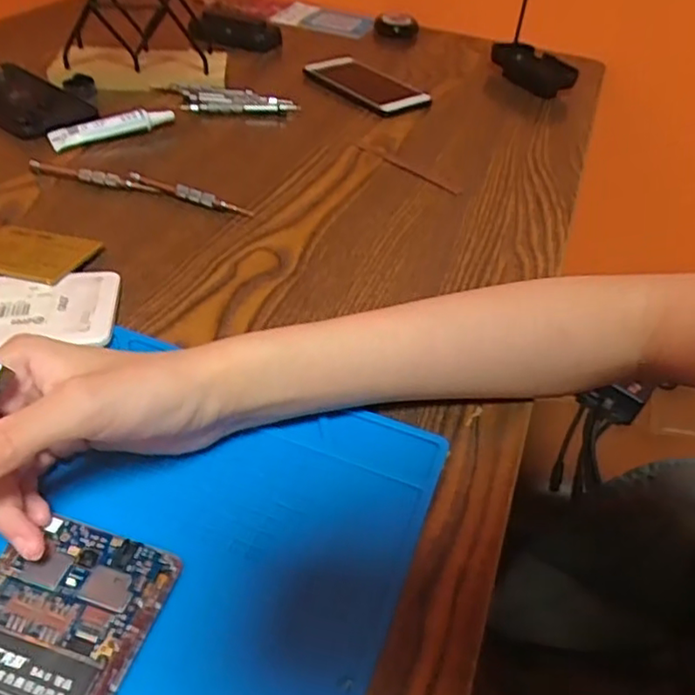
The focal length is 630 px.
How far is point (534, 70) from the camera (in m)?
0.69
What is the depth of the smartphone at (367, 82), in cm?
65.8
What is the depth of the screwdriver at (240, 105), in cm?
60.0
